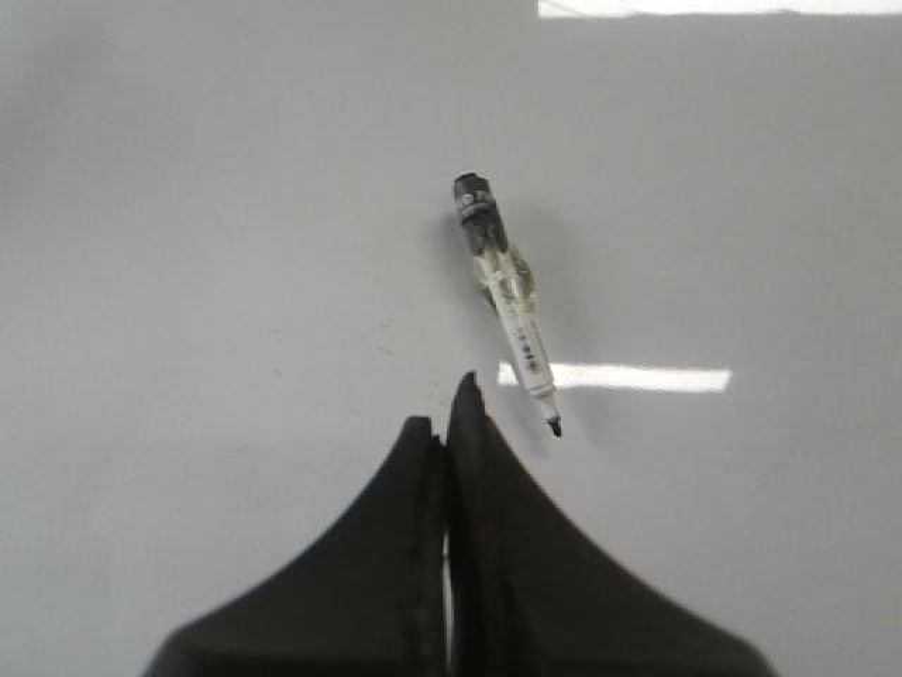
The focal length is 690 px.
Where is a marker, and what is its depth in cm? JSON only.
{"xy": [502, 268], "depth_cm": 34.4}
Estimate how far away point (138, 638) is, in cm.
34.0
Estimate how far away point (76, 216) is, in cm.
37.0
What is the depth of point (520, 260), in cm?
35.5
